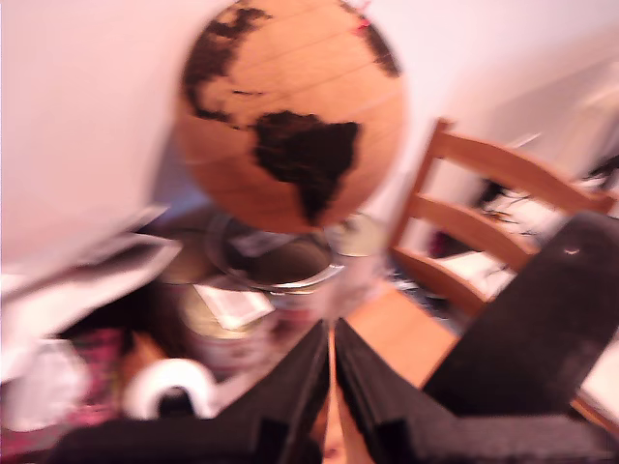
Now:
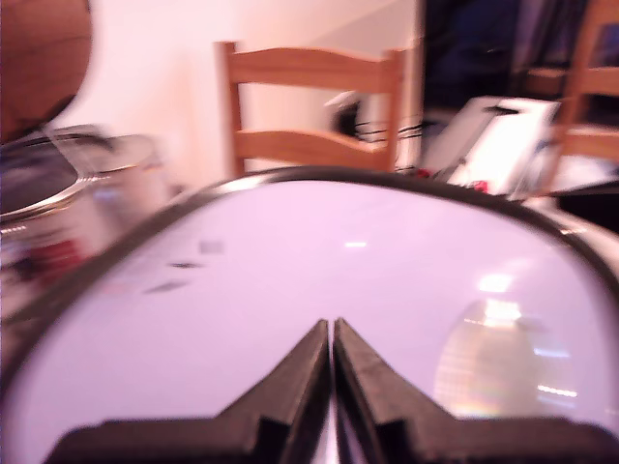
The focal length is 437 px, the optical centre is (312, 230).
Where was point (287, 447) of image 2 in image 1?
on the gripper
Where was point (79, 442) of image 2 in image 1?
on the gripper
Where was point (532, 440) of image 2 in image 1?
on the gripper
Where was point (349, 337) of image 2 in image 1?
on the gripper
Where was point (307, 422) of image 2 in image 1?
on the gripper
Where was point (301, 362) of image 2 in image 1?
on the gripper
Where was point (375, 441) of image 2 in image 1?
on the gripper
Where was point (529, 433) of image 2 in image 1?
on the gripper
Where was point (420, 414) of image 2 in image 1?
on the gripper
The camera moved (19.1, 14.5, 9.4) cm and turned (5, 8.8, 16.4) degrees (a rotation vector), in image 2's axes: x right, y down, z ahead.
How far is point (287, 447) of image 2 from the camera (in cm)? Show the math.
Same point in image 1: it moves with the camera, so can't triangulate
Estimated depth ≈ 7.3 cm
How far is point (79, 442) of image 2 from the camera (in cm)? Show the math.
Same point in image 1: it moves with the camera, so can't triangulate
Estimated depth ≈ 5.6 cm
